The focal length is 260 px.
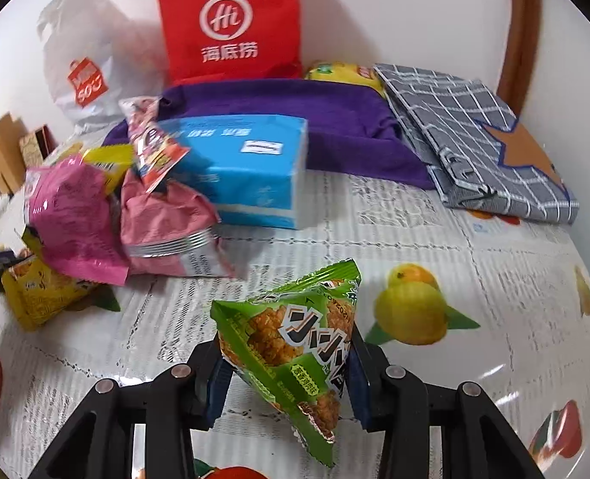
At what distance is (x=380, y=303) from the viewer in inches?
6.15

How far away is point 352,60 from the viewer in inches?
17.15

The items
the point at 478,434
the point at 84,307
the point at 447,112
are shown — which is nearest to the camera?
the point at 478,434

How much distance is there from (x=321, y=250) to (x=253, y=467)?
14.4 cm

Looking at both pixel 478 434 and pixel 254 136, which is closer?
pixel 478 434

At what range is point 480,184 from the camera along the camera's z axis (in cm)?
19.4

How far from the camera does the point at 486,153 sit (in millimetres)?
263

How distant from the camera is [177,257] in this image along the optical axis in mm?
147

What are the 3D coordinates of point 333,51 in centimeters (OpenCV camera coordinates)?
(8.0, -37.6, 42.5)

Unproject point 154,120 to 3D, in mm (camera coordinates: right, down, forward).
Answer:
(-104, -91, 163)

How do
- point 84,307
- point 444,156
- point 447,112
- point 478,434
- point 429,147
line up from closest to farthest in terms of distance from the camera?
point 478,434 → point 84,307 → point 444,156 → point 429,147 → point 447,112

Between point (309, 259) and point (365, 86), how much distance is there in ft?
1.05

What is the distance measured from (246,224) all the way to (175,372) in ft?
0.46

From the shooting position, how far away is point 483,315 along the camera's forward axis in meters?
0.15

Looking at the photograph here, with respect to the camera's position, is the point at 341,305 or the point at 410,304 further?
the point at 410,304

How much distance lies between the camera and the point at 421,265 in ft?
0.58

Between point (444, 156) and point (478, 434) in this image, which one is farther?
point (444, 156)

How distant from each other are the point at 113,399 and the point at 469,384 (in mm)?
110

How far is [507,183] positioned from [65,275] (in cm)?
41.2

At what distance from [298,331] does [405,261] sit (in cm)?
12.6

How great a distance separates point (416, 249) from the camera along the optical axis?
0.610 feet

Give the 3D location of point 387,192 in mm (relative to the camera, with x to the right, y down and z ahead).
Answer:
(85, -44, 231)

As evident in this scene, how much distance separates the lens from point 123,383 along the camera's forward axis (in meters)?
0.11
